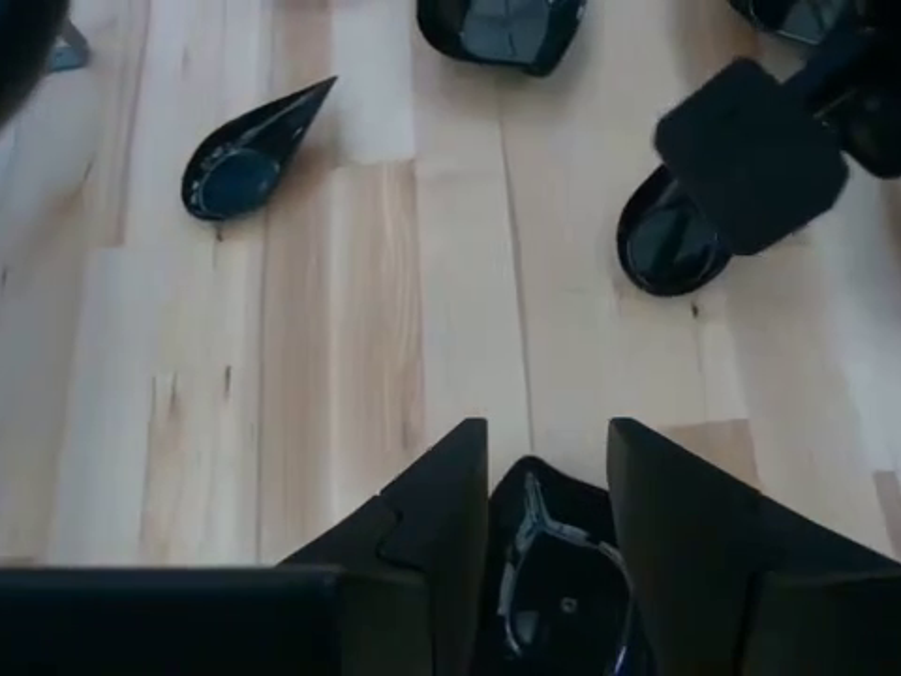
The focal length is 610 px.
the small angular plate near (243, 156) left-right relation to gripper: left
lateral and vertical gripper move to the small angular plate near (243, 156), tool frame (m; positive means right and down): (-0.14, -0.04)
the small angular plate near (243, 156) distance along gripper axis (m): 0.22
